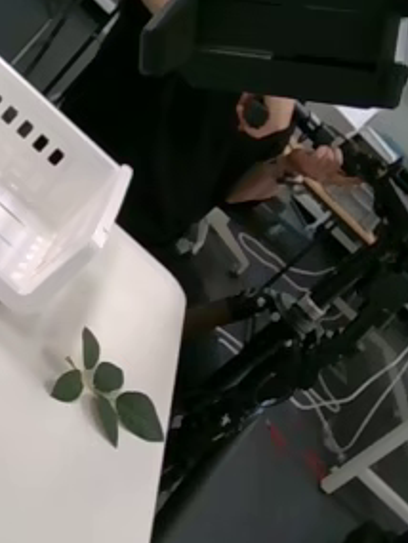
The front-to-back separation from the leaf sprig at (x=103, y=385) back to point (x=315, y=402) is 103 inches.
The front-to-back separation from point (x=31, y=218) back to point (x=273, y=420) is 82 inches.
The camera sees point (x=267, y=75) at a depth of 15 inches.
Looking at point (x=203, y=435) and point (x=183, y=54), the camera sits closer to point (x=183, y=54).
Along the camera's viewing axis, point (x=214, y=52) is 15 inches out.
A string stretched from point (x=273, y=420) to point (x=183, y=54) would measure 106 inches.
